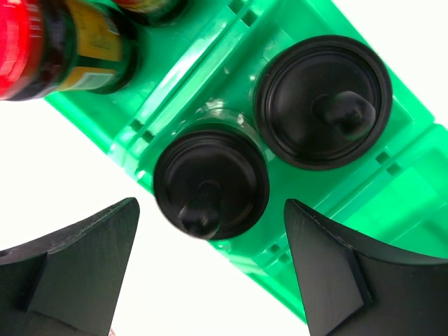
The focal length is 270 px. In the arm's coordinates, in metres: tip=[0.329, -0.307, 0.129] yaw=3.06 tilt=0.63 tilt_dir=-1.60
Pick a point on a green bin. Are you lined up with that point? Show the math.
Green bin: at (399, 189)
Where the gripper would land if it went straight down: (211, 203)
Error right in the picture ≈ 0.160 m
Error up in the picture ≈ -0.021 m, ignoring height (the point only appears above the landing spot because of the viewpoint)
Picture right, in the arm's axes = (cos(yaw), sin(yaw)) = (cos(3.06), sin(3.06)) = (-0.997, 0.082)
Picture up, in the arm's axes = (-sin(yaw), cos(yaw)) = (-0.082, -0.997)
Move = error right × picture right + error up × picture up = 0.160 × (-0.997, 0.082) + (-0.021) × (-0.082, -0.997) = (-0.158, 0.034) m
Target = tip + move = (0.329, -0.307) + (-0.158, 0.034) = (0.171, -0.273) m
Length of the move = √((-0.158)² + 0.034²) = 0.162 m
Lined up (within 0.02 m)? 0.162 ≥ 0.02, so no
